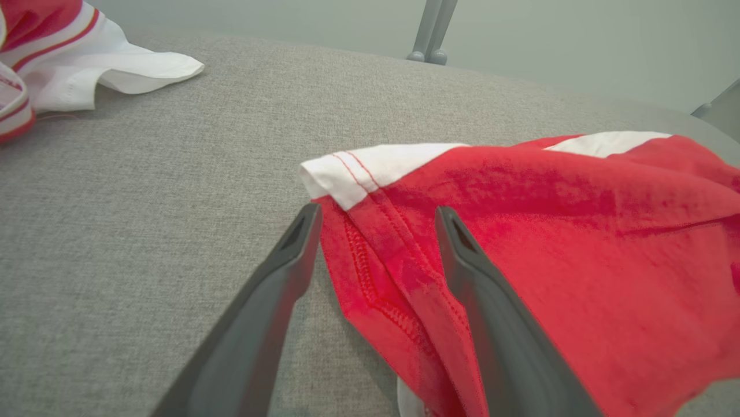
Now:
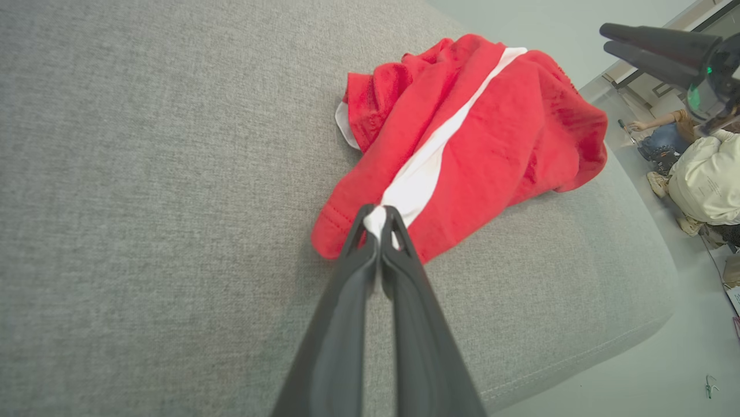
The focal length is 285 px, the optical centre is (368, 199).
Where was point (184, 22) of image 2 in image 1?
[193, 303]
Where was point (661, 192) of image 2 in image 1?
out of view
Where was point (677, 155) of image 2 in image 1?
out of view
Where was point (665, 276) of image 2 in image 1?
out of view
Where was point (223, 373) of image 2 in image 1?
out of view
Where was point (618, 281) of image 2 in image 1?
out of view
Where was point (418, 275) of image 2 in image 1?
on the gripper
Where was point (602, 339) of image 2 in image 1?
out of view
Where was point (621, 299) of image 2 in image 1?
out of view
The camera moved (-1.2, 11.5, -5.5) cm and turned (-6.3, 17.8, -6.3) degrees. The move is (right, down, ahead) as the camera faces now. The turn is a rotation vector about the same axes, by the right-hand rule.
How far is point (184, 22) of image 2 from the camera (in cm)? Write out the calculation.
Same point in image 1: (193, 303)
Lens distortion: small
Corrected for the turn = (193, 303) rotated by (6.3, -17.8, 6.3) degrees = (34, 264)
Disparity in y = 264 - 22 = 242 px
Pixels from centre = 264 - 199 = 65 px
Depth = (focal length * move down - pixels from centre * move ahead) / disparity = (285 * 11.5 - 65 * (-5.5)) / 242 = (3277.5 - (-357.5)) / 242 = 3635 / 242 = 15.0 cm
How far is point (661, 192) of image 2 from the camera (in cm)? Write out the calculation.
Same point in image 1: out of view, so can't triangulate
Depth by eye: about 184.8 cm
